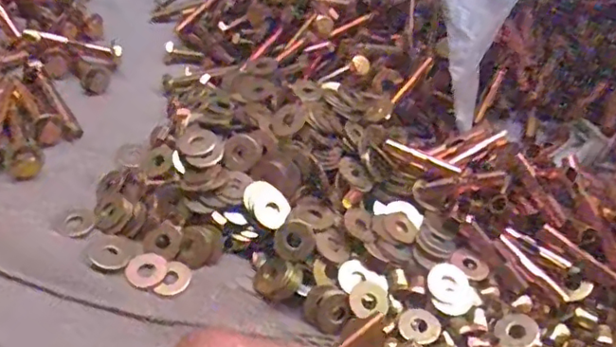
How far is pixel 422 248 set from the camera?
1.037 feet

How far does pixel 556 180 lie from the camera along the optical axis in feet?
1.094

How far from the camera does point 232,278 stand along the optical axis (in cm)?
30.6

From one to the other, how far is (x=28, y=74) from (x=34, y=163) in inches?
2.85

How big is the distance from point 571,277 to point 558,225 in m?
0.029

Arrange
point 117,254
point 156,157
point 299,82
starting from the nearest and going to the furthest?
point 117,254 < point 156,157 < point 299,82

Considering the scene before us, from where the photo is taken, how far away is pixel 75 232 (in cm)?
31.6

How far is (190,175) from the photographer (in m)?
0.324

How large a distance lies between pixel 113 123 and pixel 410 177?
193 mm

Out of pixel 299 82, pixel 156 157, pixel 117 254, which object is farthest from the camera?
pixel 299 82

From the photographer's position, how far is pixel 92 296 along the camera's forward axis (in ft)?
0.959

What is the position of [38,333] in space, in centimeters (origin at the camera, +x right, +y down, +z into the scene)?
(-12.9, 7.6, 28.0)

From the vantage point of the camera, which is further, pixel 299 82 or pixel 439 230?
pixel 299 82

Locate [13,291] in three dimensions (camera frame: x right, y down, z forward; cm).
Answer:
(-14.6, 5.8, 29.0)

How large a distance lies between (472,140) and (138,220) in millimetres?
202

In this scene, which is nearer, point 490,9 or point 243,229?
point 243,229

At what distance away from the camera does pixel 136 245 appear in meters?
0.312

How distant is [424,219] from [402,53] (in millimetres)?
128

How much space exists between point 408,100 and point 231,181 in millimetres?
130

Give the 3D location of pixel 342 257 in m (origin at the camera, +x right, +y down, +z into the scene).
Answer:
(0.018, 0.044, 0.309)

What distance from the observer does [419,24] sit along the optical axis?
41.0 centimetres

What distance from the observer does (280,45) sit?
40.0 cm
